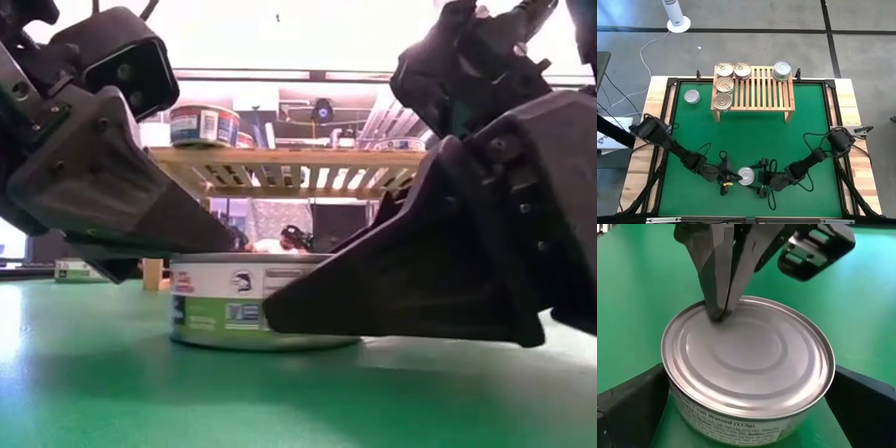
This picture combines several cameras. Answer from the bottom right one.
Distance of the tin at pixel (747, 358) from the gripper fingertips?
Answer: 1.3 cm
